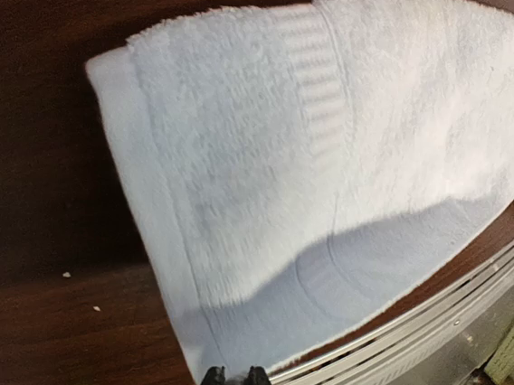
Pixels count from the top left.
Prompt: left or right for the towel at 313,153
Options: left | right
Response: right

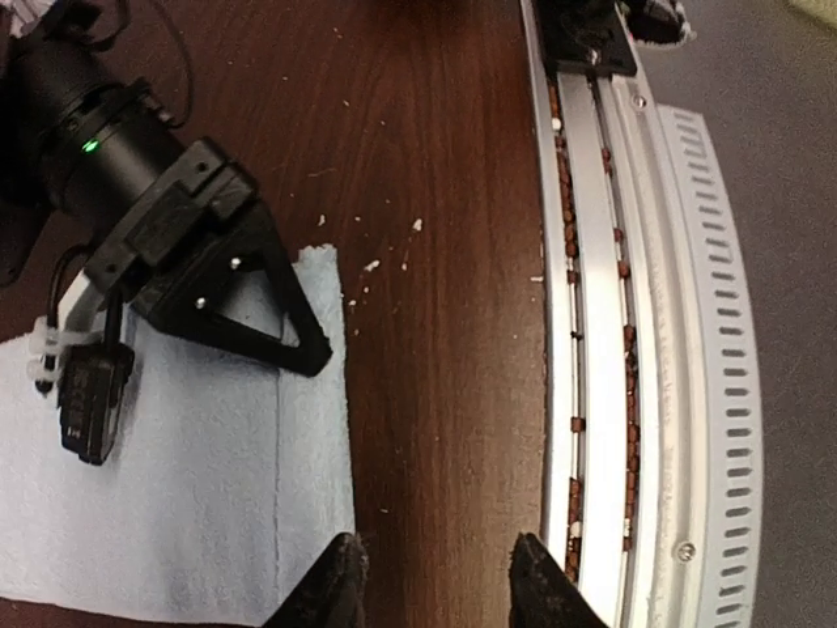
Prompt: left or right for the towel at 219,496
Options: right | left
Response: left

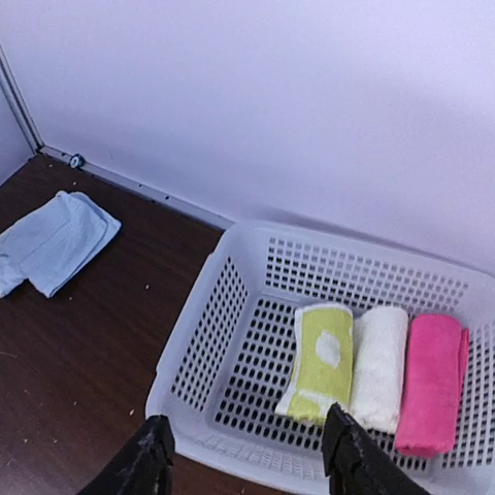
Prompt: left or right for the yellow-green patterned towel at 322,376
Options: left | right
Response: right

